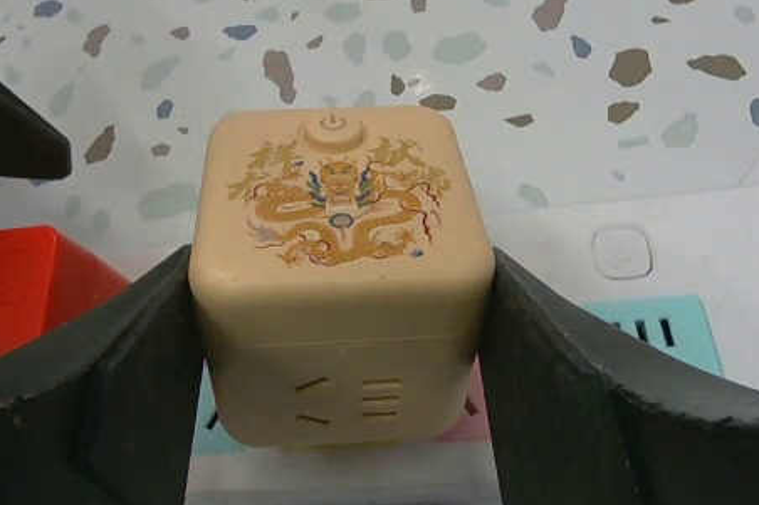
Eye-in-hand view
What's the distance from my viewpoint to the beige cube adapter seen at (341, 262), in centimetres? 11.6cm.
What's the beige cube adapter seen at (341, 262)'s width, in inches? 2.1in.
